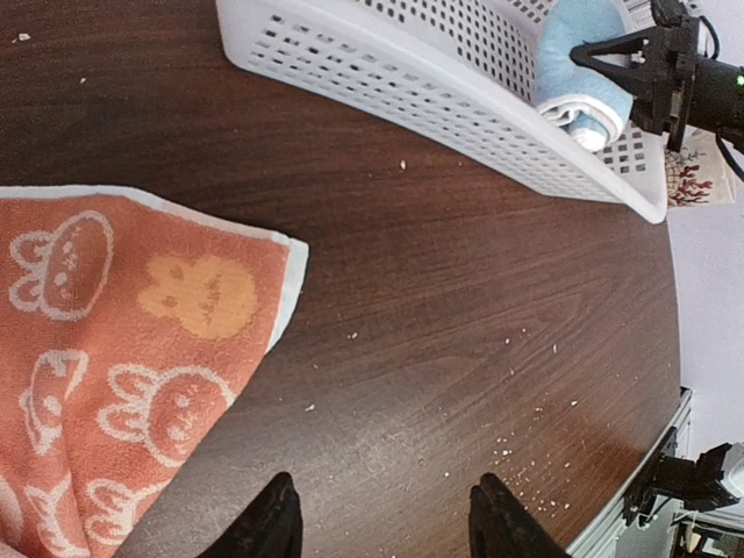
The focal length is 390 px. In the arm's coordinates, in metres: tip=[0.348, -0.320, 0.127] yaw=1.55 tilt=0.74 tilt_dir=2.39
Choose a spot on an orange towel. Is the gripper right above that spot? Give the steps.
Orange towel: pixel (145, 305)
Going straight down, the gripper lands at: (268, 410)
Gap right in the picture ≈ -0.064 m
Gap up in the picture ≈ 0.052 m
Picture right, in the arm's axes = (cos(yaw), sin(yaw)) = (cos(1.55), sin(1.55)) = (0.021, 1.000)
Picture up, in the arm's axes = (-sin(yaw), cos(yaw)) = (-1.000, 0.021)
Move = gap right * picture right + gap up * picture up = -0.064 * (0.021, 1.000) + 0.052 * (-1.000, 0.021) = (-0.053, -0.063) m
Goal = tip + move = (0.348, -0.320) + (-0.053, -0.063) = (0.295, -0.383) m
Length of the move = sqrt((-0.053)^2 + (-0.063)^2) = 0.082 m
Lined up (within 0.02 m)? 0.082 >= 0.02, so no
